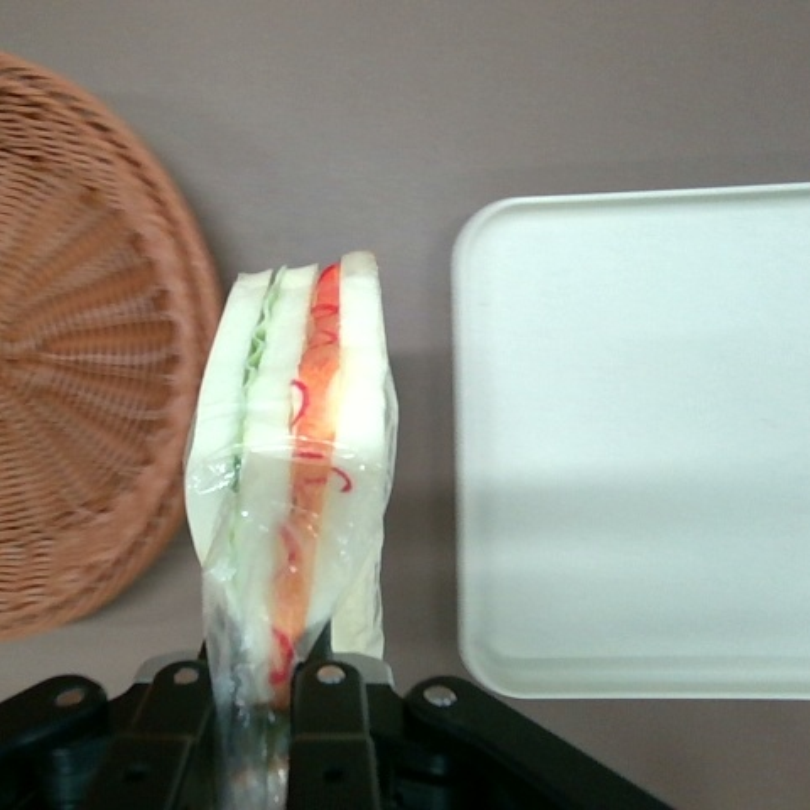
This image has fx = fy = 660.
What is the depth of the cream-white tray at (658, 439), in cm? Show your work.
True span ≈ 26.9 cm
Opposite edges: (657, 191), (657, 697)
Span in pixels = 697 - 191 = 506 px
Depth = focal length · true span / span in pixels = 660 · 26.9 / 506 = 35.1 cm
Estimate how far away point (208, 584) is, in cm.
13.5
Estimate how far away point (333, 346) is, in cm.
17.4
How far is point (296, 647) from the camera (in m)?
0.125
